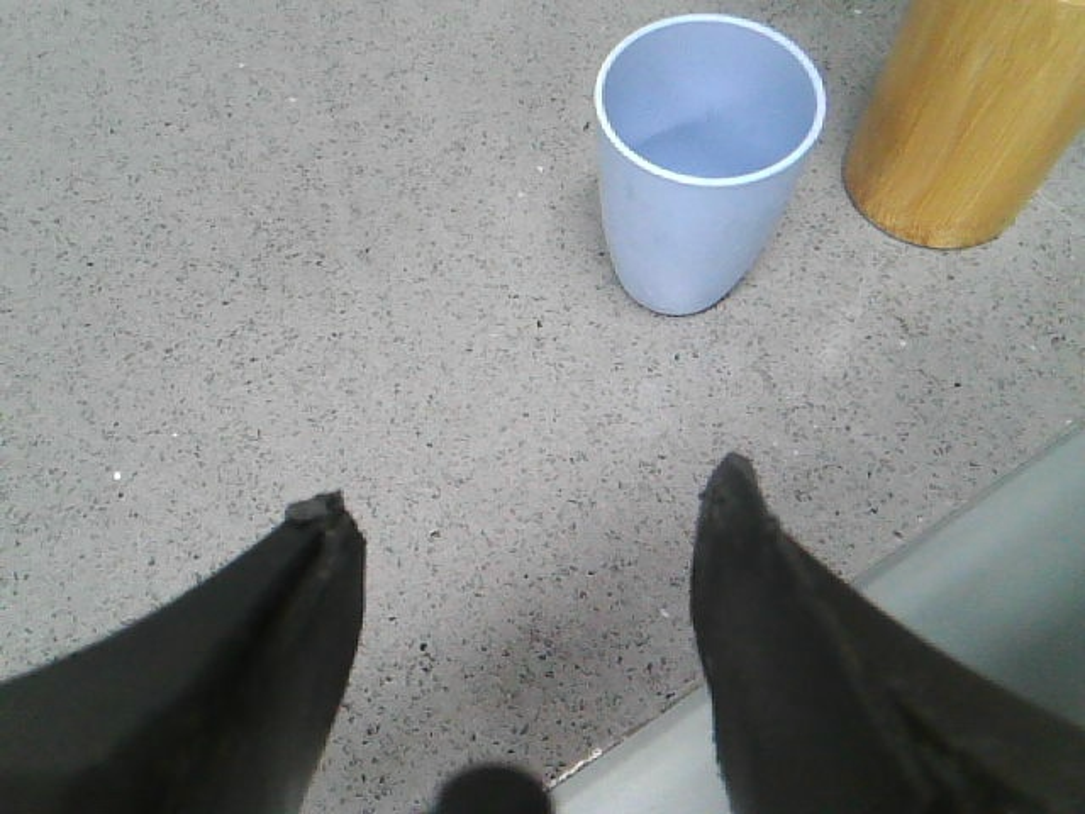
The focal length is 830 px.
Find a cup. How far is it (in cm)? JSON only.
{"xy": [709, 100], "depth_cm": 32.9}
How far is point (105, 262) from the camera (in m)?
0.392
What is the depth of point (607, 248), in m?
0.358
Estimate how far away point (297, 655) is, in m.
0.091
